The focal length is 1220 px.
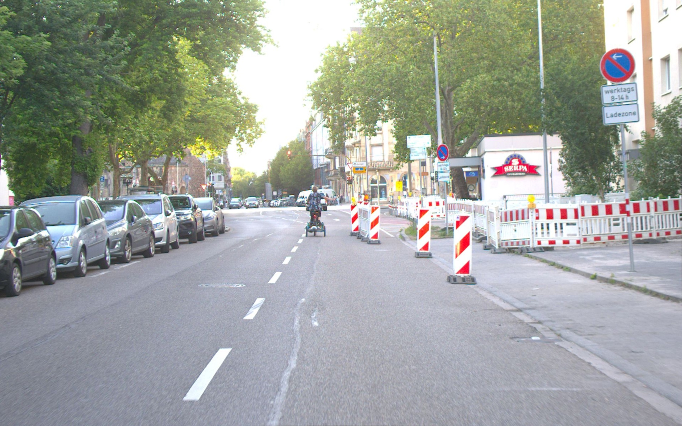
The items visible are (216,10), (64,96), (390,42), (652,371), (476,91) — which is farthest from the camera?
(390,42)

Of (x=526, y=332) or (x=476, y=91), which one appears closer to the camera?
(x=526, y=332)

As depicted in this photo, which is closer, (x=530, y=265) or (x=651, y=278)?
(x=651, y=278)

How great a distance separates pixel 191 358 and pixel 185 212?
1017 inches

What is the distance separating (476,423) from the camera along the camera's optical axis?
8.09m

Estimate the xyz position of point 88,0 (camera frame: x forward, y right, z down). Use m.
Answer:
(35.05, -7.20, -5.95)

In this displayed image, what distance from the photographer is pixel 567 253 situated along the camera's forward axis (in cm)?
2665

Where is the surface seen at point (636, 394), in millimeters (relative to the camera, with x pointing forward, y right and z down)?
(9251, 2263, 1403)

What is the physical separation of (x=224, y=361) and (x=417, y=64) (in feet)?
213

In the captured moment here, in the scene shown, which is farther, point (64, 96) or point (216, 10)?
point (216, 10)

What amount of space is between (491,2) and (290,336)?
206 feet

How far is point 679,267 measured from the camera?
68.6 ft

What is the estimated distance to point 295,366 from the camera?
10.8 metres

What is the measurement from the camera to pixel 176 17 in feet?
150

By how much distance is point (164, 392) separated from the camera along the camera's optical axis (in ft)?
30.2

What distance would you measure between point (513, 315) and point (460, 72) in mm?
59576

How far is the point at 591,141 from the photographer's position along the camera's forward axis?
4175 cm

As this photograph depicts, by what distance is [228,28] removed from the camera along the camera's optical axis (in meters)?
45.6

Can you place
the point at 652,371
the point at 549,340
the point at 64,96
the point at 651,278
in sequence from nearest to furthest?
the point at 652,371 < the point at 549,340 < the point at 651,278 < the point at 64,96

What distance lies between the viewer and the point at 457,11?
239 feet

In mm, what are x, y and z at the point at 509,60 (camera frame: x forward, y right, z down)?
(75364, 10603, -9137)

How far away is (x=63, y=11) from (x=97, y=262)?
12379mm

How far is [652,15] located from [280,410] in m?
43.1
